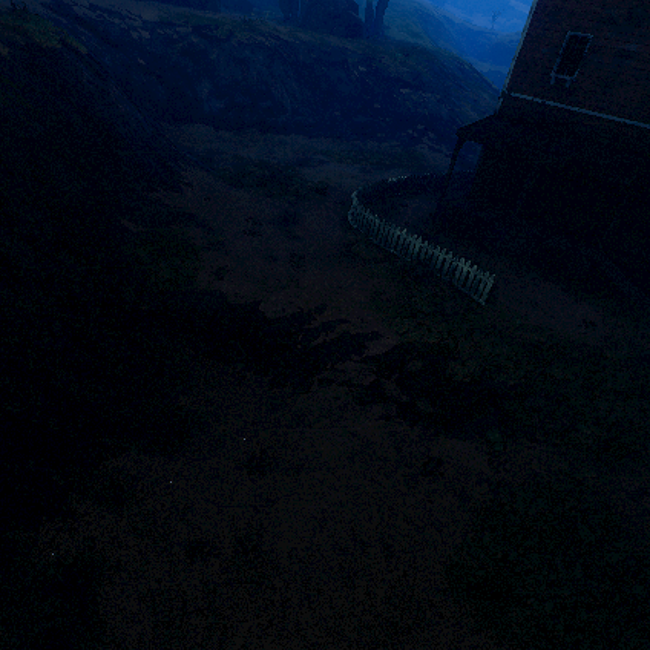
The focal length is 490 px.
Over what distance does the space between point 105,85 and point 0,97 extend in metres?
6.33

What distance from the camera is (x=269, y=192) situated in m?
21.7

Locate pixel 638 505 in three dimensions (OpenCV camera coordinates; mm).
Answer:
(7443, 4339, 12023)

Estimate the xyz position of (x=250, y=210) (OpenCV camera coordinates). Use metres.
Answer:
(-2.96, -4.42, 19.32)

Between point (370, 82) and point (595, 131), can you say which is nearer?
point (595, 131)

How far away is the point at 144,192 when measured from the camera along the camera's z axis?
55.0ft

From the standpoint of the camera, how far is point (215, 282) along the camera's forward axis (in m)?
14.9

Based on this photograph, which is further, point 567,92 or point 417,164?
point 417,164

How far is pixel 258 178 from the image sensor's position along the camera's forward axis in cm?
2249

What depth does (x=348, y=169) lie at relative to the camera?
2792 centimetres

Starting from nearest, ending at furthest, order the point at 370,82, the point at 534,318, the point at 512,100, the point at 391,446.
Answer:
the point at 391,446
the point at 534,318
the point at 512,100
the point at 370,82

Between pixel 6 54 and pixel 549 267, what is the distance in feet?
63.7

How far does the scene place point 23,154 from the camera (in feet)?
41.1

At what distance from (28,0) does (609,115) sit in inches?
1067

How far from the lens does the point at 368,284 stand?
15831 millimetres

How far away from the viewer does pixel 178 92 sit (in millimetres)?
28914

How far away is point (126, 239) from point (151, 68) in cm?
1908

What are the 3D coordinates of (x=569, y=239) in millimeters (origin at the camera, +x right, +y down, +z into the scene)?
(8966, -3075, 18996)

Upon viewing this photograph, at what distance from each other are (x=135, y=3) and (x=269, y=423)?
1246 inches

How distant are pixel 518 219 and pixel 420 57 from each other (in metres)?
27.3

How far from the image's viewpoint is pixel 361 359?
13625 millimetres

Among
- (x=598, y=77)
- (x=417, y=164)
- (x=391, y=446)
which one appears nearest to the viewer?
(x=391, y=446)
